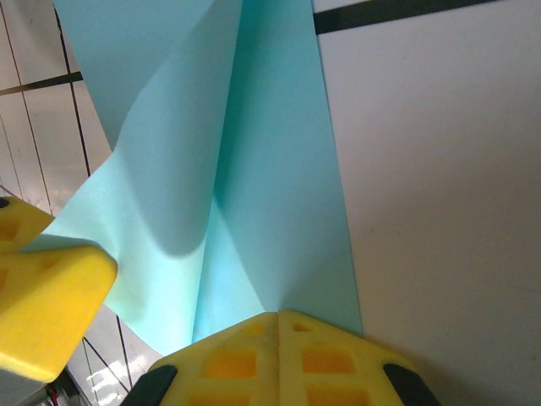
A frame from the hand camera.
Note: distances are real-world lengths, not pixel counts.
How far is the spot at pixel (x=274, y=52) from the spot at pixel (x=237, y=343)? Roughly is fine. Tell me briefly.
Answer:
Roughly 6 centimeters.
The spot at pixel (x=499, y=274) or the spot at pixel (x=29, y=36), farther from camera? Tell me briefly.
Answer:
The spot at pixel (x=29, y=36) is farther.
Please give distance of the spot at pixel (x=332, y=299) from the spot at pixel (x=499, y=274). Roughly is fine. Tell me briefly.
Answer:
Approximately 4 centimeters.
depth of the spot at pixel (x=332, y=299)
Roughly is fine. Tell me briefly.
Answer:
About 8 centimeters.
